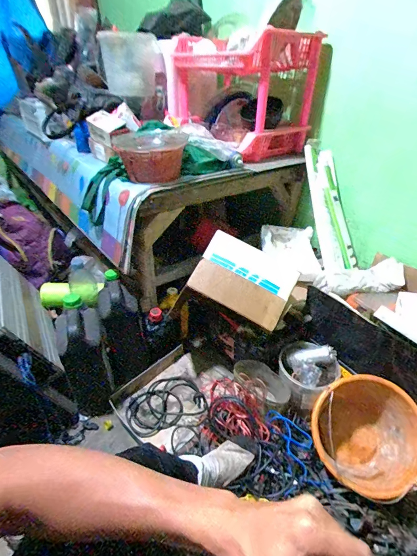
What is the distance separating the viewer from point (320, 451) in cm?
71.0

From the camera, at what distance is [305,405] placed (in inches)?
33.47

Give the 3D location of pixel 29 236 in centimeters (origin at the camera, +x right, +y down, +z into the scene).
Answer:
(-70.0, -16.0, 120.3)

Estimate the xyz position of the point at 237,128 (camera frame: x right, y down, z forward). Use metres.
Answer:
(0.103, -0.525, 1.086)

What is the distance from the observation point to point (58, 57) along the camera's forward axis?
1.635 metres

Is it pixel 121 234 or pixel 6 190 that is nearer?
pixel 121 234

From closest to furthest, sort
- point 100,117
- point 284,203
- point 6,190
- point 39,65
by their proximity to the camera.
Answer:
point 100,117 < point 284,203 < point 39,65 < point 6,190

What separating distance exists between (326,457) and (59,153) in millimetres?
1355

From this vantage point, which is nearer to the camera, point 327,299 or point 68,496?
point 68,496

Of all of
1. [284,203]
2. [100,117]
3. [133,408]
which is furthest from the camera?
[284,203]

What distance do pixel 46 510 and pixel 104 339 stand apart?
2.113ft

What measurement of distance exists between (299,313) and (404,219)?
451 mm

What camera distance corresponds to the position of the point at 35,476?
0.959ft

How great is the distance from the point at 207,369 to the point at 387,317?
0.606 meters

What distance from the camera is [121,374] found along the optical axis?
97.2cm

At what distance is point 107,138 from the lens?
38.71 inches

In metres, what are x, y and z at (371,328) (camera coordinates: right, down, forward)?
(0.465, 0.143, 0.880)

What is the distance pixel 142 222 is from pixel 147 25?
30.41 inches

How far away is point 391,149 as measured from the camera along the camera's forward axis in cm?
96.0

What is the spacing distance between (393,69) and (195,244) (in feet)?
2.554

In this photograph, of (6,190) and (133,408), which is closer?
(133,408)

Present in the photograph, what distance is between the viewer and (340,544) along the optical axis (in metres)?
0.232

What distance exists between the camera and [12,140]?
1401 millimetres
